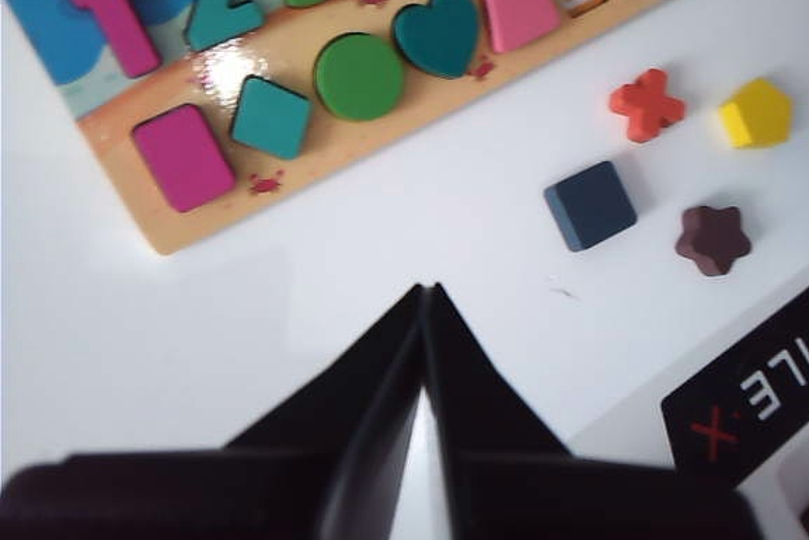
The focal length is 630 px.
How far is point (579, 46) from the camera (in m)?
0.302
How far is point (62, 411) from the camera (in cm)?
21.9
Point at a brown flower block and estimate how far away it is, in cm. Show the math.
Position in the image: (712, 239)
Edge pixels: (678, 239), (751, 243)
Size in the image = sqrt((751 - 678)^2 + (243 - 239)^2) = 73 px
Actual size: about 3.4 cm
Distance = focal length * actual size / size in the image = 630 * 3.4 / 73 = 29.3 cm
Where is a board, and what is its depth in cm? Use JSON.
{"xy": [168, 239], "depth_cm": 23.4}
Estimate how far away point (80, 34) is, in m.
0.214
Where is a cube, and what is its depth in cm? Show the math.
Position in the image: (589, 206)
Edge pixels: (556, 224), (625, 189)
Size in the image = sqrt((625 - 556)^2 + (224 - 189)^2) = 77 px
Actual size: about 3.5 cm
Distance = focal length * actual size / size in the image = 630 * 3.5 / 77 = 28.6 cm
